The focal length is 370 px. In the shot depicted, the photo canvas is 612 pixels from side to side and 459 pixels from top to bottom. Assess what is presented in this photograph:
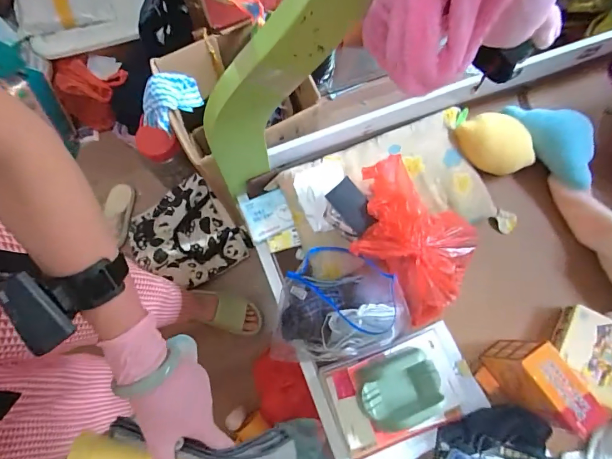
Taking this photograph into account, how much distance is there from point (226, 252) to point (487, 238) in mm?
774

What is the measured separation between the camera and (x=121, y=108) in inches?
47.90

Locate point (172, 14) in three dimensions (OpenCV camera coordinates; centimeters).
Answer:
(-39.2, -62.8, 109.7)

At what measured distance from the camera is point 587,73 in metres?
0.995

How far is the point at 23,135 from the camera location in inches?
11.65

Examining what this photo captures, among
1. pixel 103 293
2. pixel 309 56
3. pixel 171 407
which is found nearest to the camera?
pixel 103 293

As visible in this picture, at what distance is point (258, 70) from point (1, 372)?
524mm

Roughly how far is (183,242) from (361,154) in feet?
2.218

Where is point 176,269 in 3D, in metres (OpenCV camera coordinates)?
(-0.408, 0.127, 1.183)

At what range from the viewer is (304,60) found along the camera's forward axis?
0.539 m

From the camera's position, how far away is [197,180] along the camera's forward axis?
4.084 feet

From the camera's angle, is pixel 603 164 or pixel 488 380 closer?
pixel 488 380

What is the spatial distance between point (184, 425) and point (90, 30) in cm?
127.7

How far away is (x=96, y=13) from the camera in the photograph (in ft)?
3.927

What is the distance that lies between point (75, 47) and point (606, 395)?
1.655m

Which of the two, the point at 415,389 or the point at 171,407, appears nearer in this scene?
the point at 171,407

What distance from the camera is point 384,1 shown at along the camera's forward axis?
0.447m

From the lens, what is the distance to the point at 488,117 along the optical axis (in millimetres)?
880

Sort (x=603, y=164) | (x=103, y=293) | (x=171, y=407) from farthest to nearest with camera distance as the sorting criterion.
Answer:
(x=603, y=164) > (x=171, y=407) > (x=103, y=293)

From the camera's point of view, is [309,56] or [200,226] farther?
[200,226]

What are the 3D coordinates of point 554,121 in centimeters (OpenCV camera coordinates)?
(60.4, -26.2, 91.2)

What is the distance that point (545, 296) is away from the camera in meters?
0.857

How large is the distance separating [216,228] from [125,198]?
378mm
